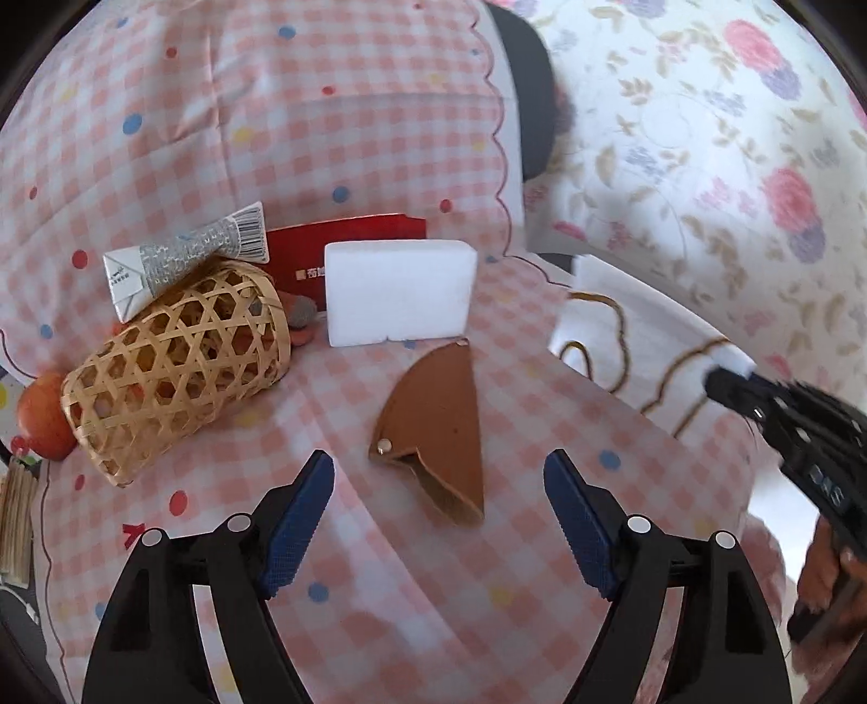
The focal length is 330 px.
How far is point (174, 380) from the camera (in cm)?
12.2
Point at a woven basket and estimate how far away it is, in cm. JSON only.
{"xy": [212, 343], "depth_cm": 14.1}
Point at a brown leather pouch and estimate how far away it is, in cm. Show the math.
Position in the image: (426, 431)
Edge pixels: (372, 438), (479, 431)
Apparent span = √((479 - 372)² + (438 - 431)²) = 107 px
Real span ≈ 5.7 cm
Depth = focal length · real span / apparent span = 330 · 5.7 / 107 = 17.6 cm
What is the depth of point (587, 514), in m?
0.076
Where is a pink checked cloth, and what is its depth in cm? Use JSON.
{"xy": [305, 111], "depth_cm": 17.9}
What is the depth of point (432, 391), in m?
0.194
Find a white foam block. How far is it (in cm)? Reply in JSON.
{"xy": [386, 289], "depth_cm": 21.0}
